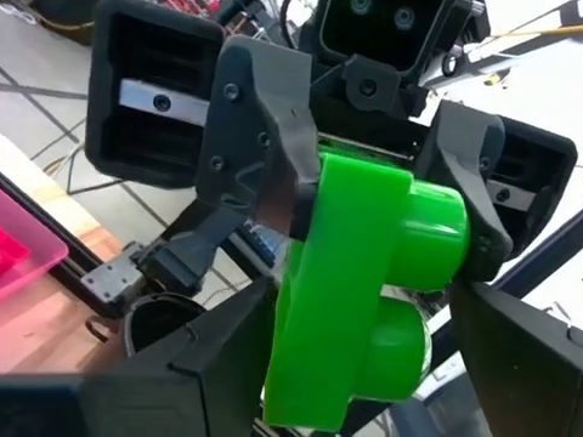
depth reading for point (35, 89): 276.0 centimetres.
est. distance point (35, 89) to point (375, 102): 321.6 centimetres.
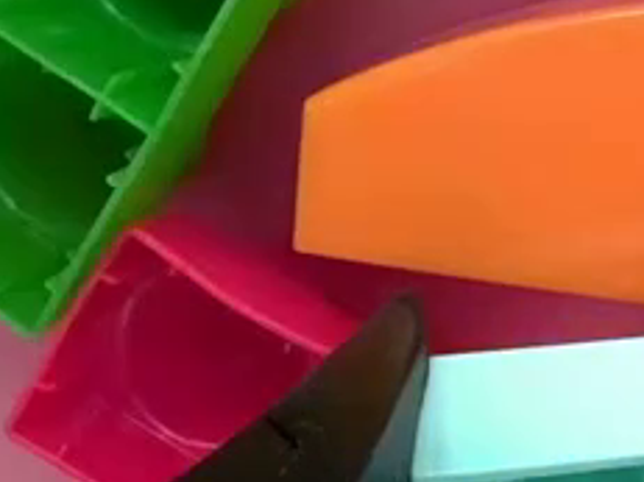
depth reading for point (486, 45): 10.2 centimetres.
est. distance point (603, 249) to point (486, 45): 2.8 centimetres.
